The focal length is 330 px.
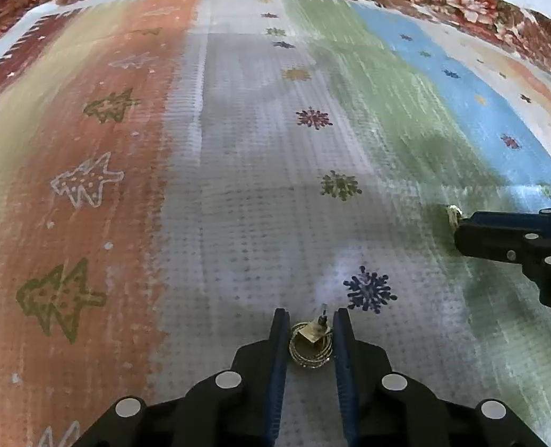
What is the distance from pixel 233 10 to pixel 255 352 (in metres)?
0.390

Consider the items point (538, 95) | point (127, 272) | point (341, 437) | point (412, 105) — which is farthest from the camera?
point (538, 95)

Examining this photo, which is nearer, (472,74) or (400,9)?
(472,74)

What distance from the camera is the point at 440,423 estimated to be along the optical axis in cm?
5.6

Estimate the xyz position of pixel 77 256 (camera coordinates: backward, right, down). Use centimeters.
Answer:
(-12.4, -8.7, 1.3)

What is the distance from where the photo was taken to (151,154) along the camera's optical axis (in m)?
0.166

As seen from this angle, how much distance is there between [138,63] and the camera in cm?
23.1

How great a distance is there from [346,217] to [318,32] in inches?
10.43

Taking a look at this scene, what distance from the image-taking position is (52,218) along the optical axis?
0.134 metres

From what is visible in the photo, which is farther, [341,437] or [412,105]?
[412,105]

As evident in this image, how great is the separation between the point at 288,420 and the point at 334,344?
0.103ft

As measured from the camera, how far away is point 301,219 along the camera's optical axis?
0.151 metres

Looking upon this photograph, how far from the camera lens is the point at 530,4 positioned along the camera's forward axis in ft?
2.296

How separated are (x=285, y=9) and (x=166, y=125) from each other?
0.290 meters

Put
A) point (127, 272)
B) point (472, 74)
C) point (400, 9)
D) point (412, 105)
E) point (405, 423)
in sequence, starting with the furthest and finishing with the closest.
1. point (400, 9)
2. point (472, 74)
3. point (412, 105)
4. point (127, 272)
5. point (405, 423)

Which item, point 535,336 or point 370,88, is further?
point 370,88

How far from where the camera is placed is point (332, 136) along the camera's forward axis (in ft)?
0.636

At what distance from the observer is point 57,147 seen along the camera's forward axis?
164 millimetres

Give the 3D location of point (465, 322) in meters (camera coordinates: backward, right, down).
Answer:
(-0.126, 0.087, 0.045)

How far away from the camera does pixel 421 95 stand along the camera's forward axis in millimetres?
253

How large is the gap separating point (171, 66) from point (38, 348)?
0.715 feet

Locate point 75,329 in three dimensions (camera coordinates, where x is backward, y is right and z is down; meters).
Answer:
(-0.104, -0.079, 0.039)

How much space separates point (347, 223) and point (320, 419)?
9.0 centimetres
